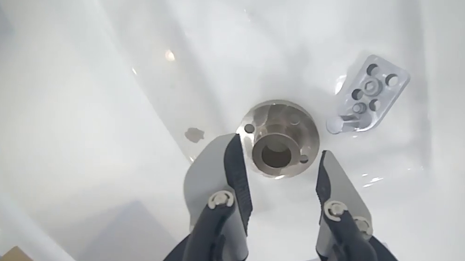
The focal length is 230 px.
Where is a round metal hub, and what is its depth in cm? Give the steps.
Pixel: (279, 134)
Endpoints: (265, 102), (295, 175)
Size in the image = √((295 − 265)² + (175 − 102)²) = 79 px
True size ≈ 4.9 cm
Depth = focal length × true size ÷ size in the image = 230 × 4.9 ÷ 79 = 14.3 cm
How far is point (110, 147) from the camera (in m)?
0.164
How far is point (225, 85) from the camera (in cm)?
14.0
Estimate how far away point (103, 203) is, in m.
0.191
